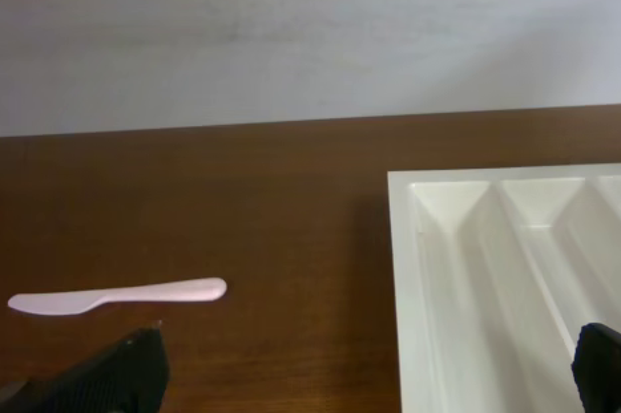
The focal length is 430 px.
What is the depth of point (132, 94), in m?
0.586
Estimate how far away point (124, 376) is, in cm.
8.0
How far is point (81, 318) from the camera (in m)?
0.326
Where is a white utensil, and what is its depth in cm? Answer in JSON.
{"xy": [205, 288], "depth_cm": 34.1}
